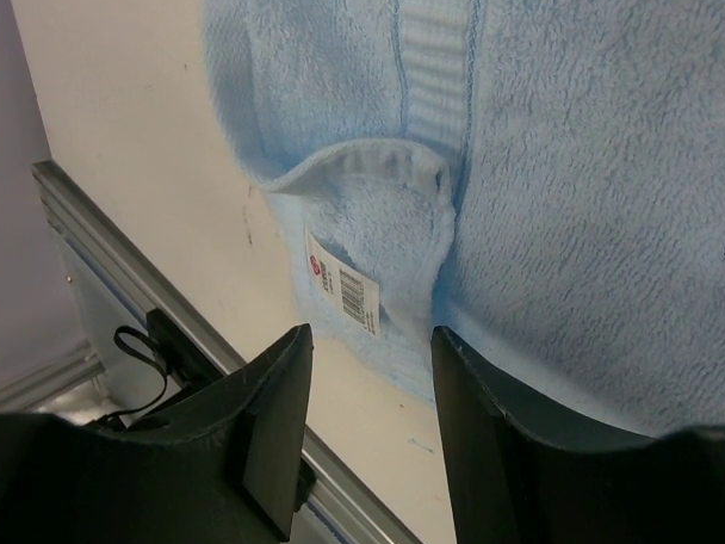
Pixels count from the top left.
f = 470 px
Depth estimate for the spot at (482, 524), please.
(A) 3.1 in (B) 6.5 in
A
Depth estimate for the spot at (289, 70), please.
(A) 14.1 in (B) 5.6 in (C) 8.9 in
B
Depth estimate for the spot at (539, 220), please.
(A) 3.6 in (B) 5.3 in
B
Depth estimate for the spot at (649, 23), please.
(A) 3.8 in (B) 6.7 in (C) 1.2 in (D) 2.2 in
A
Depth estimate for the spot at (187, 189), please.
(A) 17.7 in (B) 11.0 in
B
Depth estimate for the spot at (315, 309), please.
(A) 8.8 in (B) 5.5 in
A
